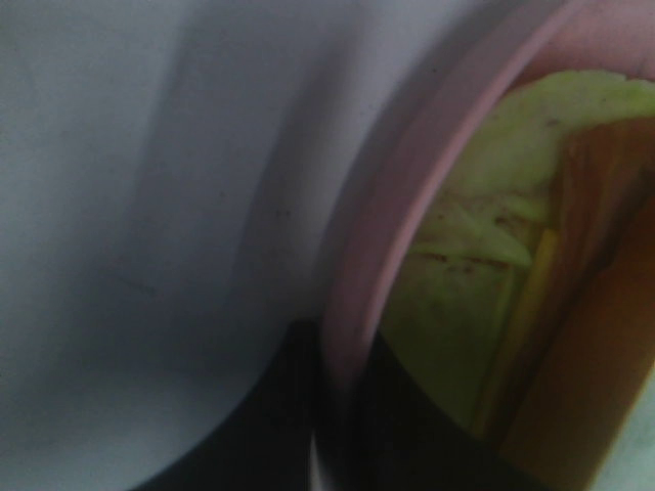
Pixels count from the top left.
<question>Could you check which is nearer to the camera, the sandwich at column 481, row 298 or the salmon-pink plate at column 410, row 206? Reply in plain English.</question>
<answer>Going with the salmon-pink plate.</answer>
<question>Between the sandwich at column 481, row 298 and the salmon-pink plate at column 410, row 206, what's the distance? Reply in plain English.</question>
<answer>approx 0.040 m</answer>
<question>Not the pixel distance, the real one: how far is the point at column 167, row 440 from the point at column 287, row 65? Reply in plain English.</question>
<answer>Approximately 0.086 m.</answer>
<question>Looking at this photo, what's the depth of the point at column 67, row 93? Reply in plain English.</question>
<answer>0.088 m, roughly.</answer>
<question>From the camera, how far is the point at column 511, row 232? Reply in plain English.</question>
<answer>The depth is 0.111 m.</answer>
<question>How far does the point at column 67, row 93 sit from the point at column 533, row 411? Reply in plain English.</question>
<answer>The distance is about 0.109 m.</answer>
<question>What's the depth of the point at column 287, row 65 in this frame? Reply in plain English.</question>
<answer>That's 0.108 m.</answer>
